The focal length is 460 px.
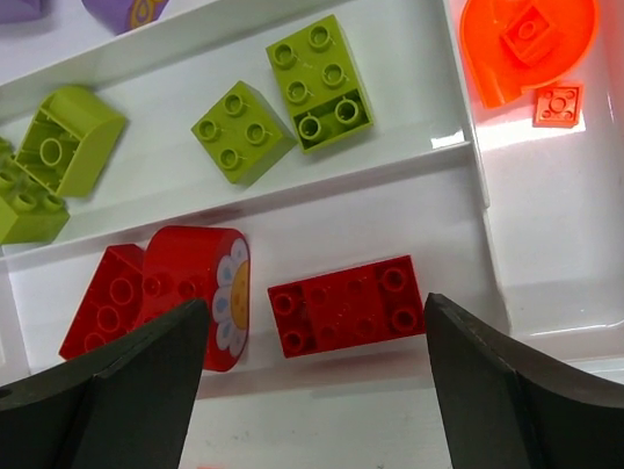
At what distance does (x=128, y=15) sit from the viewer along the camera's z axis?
21.3cm

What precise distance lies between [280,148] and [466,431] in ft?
0.446

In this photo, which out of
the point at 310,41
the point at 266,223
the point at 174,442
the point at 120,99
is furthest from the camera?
the point at 120,99

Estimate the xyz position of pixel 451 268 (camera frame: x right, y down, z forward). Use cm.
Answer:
(6.0, 1.5, 19.3)

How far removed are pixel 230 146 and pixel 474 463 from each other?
5.96 inches

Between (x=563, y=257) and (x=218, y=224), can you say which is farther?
(x=218, y=224)

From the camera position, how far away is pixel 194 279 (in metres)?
0.185

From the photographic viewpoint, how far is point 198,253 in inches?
7.45

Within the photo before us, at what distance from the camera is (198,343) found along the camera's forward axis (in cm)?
14.3

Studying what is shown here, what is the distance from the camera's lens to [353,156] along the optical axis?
0.665 feet

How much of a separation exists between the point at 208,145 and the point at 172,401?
117 mm

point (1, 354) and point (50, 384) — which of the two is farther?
point (1, 354)

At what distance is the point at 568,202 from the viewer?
0.590ft

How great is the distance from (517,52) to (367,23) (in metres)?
0.065

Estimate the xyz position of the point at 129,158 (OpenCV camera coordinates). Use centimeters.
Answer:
(-9.3, -3.9, 23.7)

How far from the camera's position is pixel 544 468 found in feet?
0.214

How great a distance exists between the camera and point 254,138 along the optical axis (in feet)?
0.640

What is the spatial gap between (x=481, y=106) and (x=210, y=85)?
0.408ft

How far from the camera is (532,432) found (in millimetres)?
69

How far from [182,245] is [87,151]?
7.5cm

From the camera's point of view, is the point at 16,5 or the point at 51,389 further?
the point at 16,5

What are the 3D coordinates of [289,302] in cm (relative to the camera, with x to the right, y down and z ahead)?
(-1.0, 2.9, 19.5)

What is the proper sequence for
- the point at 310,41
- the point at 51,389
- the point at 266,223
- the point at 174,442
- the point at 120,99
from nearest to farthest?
the point at 51,389 < the point at 174,442 < the point at 310,41 < the point at 266,223 < the point at 120,99
